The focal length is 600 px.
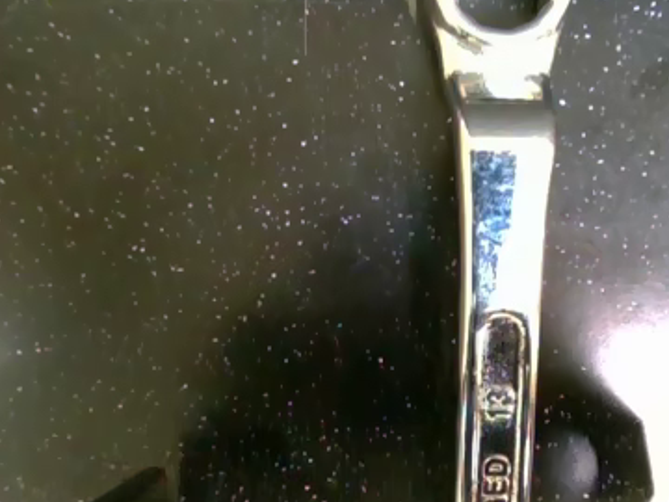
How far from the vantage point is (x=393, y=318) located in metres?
0.105

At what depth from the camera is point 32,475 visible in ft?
0.369

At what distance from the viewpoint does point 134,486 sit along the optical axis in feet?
0.292

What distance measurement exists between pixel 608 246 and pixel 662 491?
45 mm

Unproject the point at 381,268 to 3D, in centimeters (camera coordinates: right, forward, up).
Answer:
(0.9, 10.5, -0.3)

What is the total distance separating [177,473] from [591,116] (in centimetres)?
9.6

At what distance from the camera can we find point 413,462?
104mm

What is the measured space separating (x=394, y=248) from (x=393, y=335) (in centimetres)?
1.5

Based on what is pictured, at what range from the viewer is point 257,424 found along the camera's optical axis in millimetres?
108

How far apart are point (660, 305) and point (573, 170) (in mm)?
28

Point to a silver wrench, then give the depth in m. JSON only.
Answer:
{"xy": [497, 318], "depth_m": 0.093}

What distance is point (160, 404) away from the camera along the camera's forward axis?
0.360 feet

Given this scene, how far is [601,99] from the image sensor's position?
0.325 ft

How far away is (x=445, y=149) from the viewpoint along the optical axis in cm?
10.4

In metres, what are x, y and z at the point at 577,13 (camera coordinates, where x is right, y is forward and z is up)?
(0.041, 0.100, 0.040)
